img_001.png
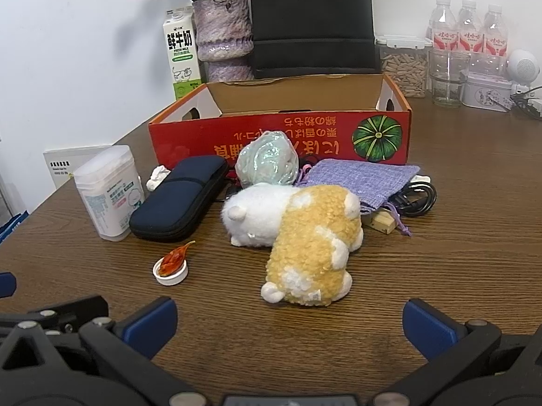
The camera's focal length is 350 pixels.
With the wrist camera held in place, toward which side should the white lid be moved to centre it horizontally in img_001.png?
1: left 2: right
2
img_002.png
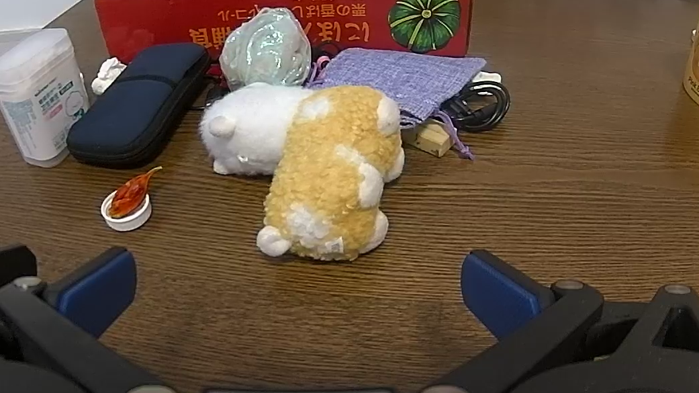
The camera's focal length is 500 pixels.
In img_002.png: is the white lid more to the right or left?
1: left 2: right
1
